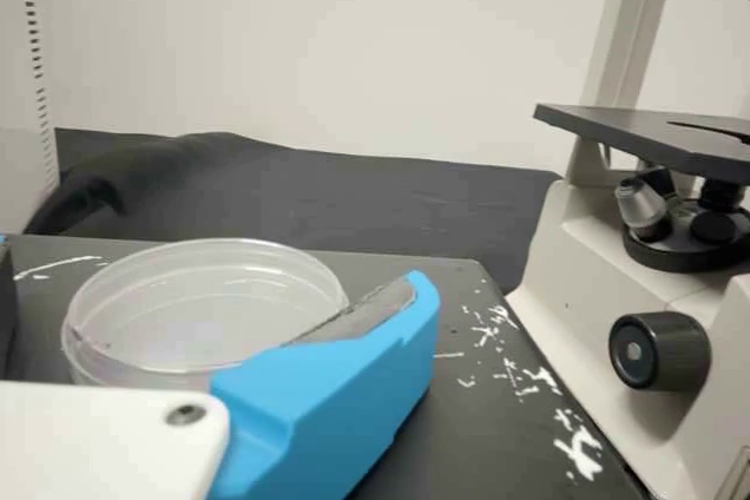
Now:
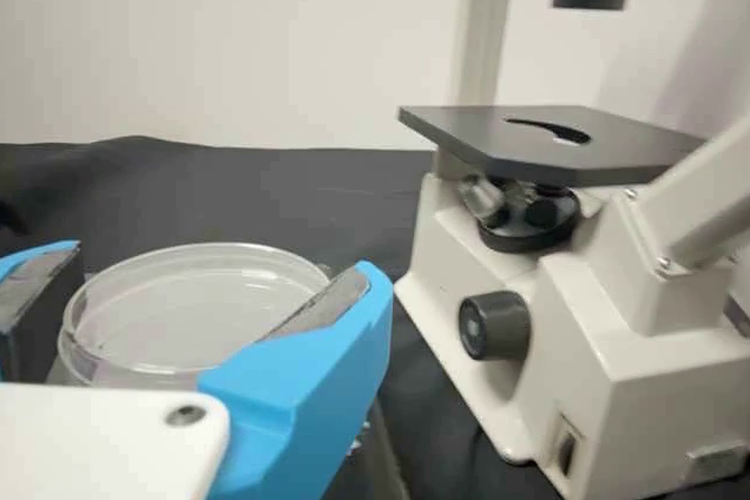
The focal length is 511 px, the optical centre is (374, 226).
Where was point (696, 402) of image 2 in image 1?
out of view
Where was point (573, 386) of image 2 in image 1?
out of view
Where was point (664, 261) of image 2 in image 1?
out of view
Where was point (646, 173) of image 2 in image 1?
out of view
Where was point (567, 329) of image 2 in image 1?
out of view
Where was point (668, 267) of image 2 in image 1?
out of view
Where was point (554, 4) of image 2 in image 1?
out of view
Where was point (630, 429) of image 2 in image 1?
out of view
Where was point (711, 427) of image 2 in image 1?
out of view
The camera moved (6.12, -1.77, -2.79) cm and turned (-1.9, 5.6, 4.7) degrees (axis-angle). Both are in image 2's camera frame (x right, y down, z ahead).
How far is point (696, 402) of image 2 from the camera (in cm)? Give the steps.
Match in image 1: out of view, so can't triangulate
Depth ≈ 29.2 cm
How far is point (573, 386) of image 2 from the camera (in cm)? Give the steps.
Match in image 1: out of view, so can't triangulate
Depth ≈ 29.9 cm
